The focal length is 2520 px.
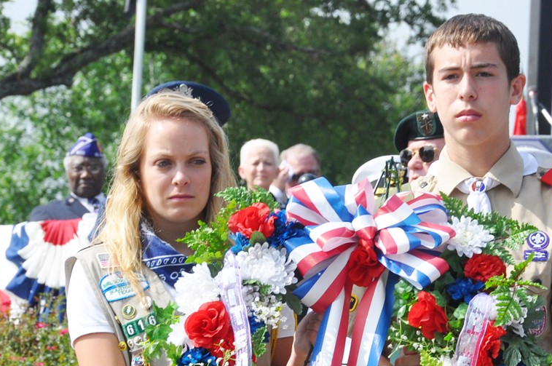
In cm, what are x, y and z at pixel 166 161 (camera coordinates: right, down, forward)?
(-29, -6, 674)

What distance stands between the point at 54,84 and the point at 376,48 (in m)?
6.44

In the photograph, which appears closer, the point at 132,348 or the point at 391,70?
the point at 132,348

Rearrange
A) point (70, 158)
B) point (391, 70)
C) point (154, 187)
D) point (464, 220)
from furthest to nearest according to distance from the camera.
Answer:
point (391, 70)
point (70, 158)
point (154, 187)
point (464, 220)

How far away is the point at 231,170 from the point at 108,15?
3993cm

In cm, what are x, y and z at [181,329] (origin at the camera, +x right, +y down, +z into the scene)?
(-22, 34, 586)

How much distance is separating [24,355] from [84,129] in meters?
57.7

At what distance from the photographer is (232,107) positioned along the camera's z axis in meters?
47.1

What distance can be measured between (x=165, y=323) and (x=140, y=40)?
67.5 feet

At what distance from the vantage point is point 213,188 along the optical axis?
6903mm

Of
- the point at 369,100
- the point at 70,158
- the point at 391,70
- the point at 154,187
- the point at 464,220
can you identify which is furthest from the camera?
the point at 391,70

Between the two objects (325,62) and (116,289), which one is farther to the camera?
(325,62)

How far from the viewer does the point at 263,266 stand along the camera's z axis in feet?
19.0

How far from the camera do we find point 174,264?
668 cm

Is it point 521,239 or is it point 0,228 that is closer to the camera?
point 521,239

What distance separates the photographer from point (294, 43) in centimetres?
4796

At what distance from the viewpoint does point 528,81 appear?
2258 cm

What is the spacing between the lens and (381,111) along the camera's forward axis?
150ft

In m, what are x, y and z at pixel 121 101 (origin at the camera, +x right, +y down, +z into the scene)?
(-4.35, -2.30, 71.35)

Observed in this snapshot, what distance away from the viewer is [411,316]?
5512mm

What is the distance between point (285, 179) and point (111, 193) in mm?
10855

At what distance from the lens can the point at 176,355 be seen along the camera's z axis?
586cm

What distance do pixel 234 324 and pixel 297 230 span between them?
0.30 metres
